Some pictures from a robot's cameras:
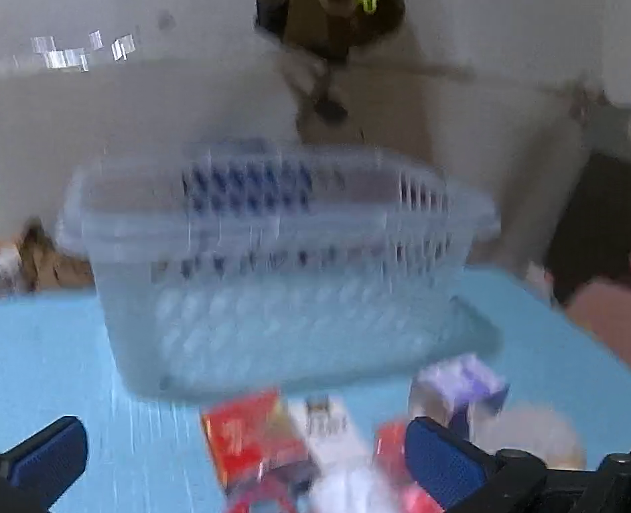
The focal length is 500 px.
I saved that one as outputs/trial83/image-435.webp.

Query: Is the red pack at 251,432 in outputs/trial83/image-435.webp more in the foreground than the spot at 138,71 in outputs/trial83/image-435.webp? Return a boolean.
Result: True
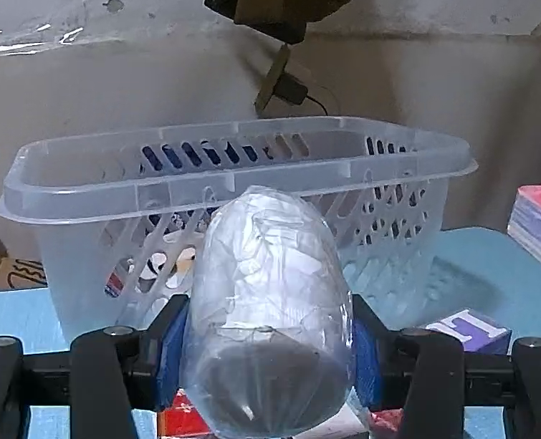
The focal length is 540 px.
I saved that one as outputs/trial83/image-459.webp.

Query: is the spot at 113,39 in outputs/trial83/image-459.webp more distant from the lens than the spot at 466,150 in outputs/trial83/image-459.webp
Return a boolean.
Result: True
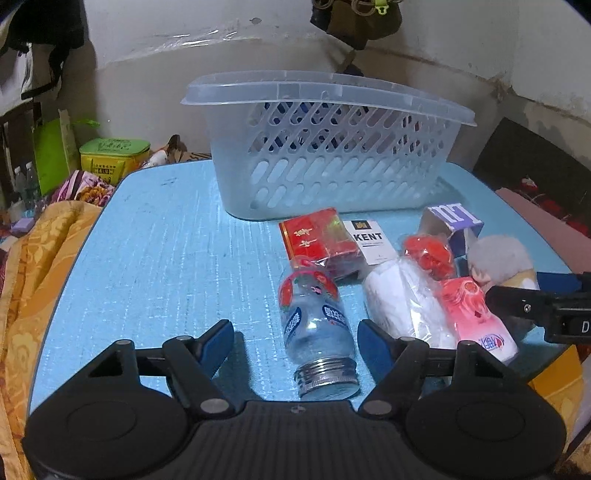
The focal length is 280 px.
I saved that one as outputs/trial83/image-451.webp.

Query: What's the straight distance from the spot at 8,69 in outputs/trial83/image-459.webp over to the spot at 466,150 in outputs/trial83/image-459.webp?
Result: Best guess: 36.8 inches.
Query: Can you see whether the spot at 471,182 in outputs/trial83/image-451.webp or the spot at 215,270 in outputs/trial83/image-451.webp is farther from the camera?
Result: The spot at 471,182 in outputs/trial83/image-451.webp lies farther out.
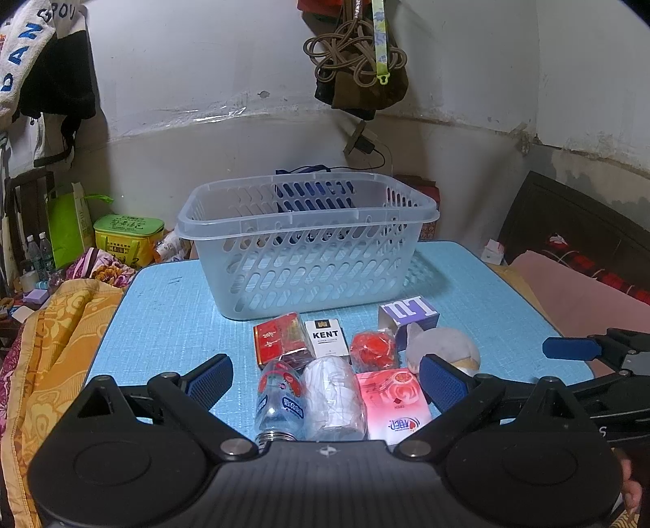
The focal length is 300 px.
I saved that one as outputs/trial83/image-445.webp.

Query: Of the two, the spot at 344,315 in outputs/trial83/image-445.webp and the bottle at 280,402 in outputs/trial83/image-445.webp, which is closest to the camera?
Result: I'd say the bottle at 280,402 in outputs/trial83/image-445.webp.
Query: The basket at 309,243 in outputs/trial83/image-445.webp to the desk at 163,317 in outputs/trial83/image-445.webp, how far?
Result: Close to 8.3 inches.
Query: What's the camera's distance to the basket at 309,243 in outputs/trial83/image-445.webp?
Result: Depth: 11.8 inches.
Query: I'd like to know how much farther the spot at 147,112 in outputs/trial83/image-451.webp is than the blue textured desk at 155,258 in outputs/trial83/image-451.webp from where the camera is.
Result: Close to 23.6 inches.
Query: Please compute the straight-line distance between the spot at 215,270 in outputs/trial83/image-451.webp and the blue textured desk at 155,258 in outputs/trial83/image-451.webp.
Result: I get 2.3 inches.
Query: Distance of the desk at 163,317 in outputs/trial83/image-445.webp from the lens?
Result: Close to 13.5 inches.
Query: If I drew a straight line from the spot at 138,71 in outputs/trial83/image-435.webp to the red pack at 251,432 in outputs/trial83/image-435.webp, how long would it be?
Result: They're about 36.2 inches apart.
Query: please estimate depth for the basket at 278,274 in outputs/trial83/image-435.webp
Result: Around 11.1 inches.
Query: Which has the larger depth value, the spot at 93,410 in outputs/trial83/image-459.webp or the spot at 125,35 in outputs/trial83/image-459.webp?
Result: The spot at 125,35 in outputs/trial83/image-459.webp, it's more distant.
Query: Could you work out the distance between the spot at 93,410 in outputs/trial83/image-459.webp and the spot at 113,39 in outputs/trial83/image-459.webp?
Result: Around 40.6 inches.
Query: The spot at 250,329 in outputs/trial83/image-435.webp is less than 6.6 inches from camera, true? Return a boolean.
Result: False
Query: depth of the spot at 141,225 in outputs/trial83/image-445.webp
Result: Roughly 37.8 inches.
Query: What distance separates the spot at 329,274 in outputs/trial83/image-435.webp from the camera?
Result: 11.7 inches or so.
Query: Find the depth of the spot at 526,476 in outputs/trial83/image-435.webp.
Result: Its depth is about 3.3 inches.
